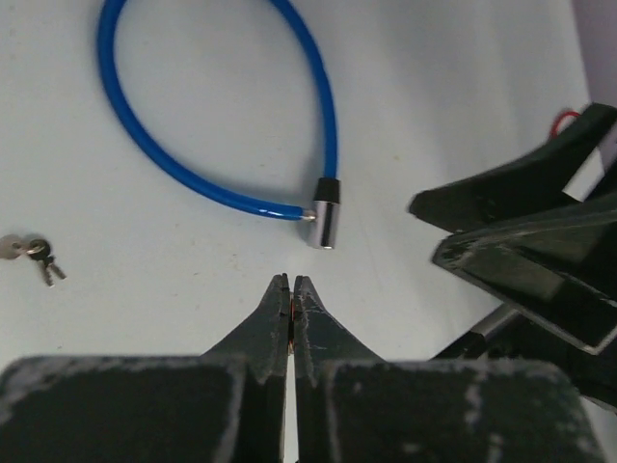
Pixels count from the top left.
From the camera's viewpoint, the closer of the lock at (327, 213) and the point at (36, 45) is the point at (36, 45).
Looking at the point at (79, 194) and the point at (553, 351), the camera sits closer to the point at (79, 194).
Along the camera's viewing axis, the point at (56, 336) is 27.3 centimeters out.
Measured from the camera, the farther of the point at (604, 324) and the point at (427, 185) is the point at (427, 185).
Straight-line distance, the point at (36, 45) to the lock at (327, 213): 23.6 centimeters.
Along the camera's viewing axis, the point at (555, 357) is 45.6 centimeters out.
